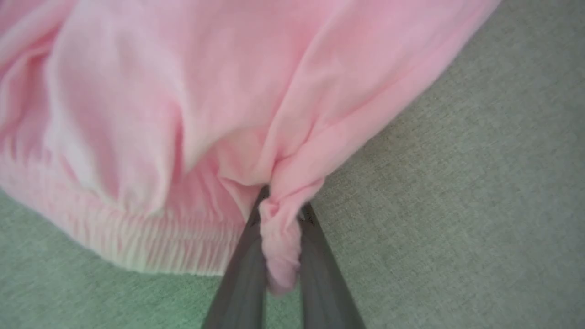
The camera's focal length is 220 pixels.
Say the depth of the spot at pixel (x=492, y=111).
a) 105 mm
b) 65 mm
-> a) 105 mm
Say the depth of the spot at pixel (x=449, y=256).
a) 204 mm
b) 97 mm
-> b) 97 mm
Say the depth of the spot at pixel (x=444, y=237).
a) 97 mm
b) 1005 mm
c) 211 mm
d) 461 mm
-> a) 97 mm
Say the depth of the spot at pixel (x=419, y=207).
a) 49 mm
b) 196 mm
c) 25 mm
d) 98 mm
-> d) 98 mm
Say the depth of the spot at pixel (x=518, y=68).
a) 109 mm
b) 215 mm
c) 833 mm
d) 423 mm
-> a) 109 mm
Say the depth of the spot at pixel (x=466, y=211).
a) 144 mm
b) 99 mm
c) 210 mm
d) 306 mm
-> b) 99 mm
